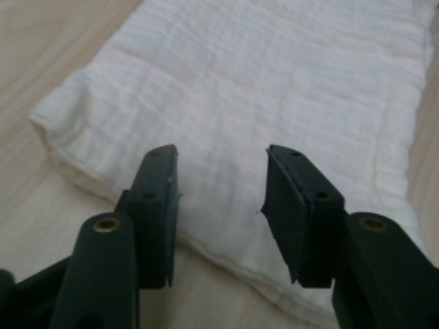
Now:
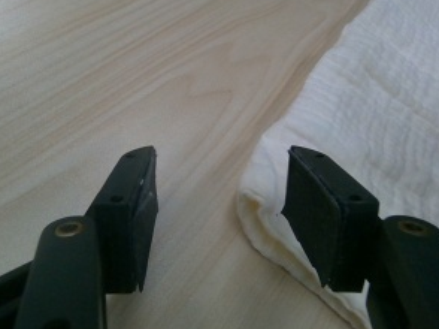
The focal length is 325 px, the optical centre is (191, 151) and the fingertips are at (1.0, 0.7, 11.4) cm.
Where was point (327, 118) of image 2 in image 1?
[159, 30]
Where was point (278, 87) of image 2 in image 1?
[120, 10]
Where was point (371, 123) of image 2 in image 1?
[222, 31]
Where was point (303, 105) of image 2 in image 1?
[135, 19]
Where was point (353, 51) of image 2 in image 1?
out of view
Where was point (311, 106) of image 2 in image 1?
[143, 20]
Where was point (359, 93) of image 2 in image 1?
[209, 1]
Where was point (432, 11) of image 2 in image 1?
out of view
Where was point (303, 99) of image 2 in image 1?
[137, 13]
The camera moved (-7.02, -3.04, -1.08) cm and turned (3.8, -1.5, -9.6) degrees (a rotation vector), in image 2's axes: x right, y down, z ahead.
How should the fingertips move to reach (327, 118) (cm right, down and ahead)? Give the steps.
Match in image 1: (159, 30)
Lens distortion: small
Without the rotation = (159, 30) rotated by (-3.8, 1.5, 9.6) degrees = (186, 51)
Disparity in x = 186 − 327 = -141 px
Pixels from centre = 186 − 191 = -5 px
Depth = (focal length × move right − pixels from centre × move ahead) / disparity = (325 × (-7.02) − (-5) × (-1.08)) / (-141) = (-2281.5 − 5.4) / (-141) = -2286.9 / (-141) = 16.2 cm
Right of the camera = (x − centre x) × depth / focal length = (327 − 191) × 16.2 / 325 = 6.8 cm
Down from the camera = (y − centre y) × depth / focal length = (118 − 151) × 16.2 / 325 = -1.6 cm
From the fingertips = (right, down, depth) − fingertips = (6.8, -1.6, 16.2) − (1.0, 0.7, 11.4) = (5.8, -2.3, 4.8) cm
Between the fingers? no
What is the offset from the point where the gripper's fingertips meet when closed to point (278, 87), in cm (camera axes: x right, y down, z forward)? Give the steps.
Match in image 1: (120, 10)
Lens distortion: small
Without the rotation = (120, 10) rotated by (-3.8, 1.5, 9.6) degrees = (153, 27)
Disparity in x = 153 − 278 = -125 px
Pixels from centre = 153 − 191 = -38 px
Depth = (focal length × move right − pixels from centre × move ahead) / disparity = (325 × (-7.02) − (-38) × (-1.08)) / (-125) = (-2281.5 − 41.04) / (-125) = -2322.54 / (-125) = 18.6 cm
Right of the camera = (x − centre x) × depth / focal length = (278 − 191) × 18.6 / 325 = 5.0 cm
Down from the camera = (y − centre y) × depth / focal length = (87 − 151) × 18.6 / 325 = -3.7 cm
From the fingertips = (right, down, depth) − fingertips = (5.0, -3.7, 18.6) − (1.0, 0.7, 11.4) = (4.0, -4.4, 7.2) cm
Between the fingers? no
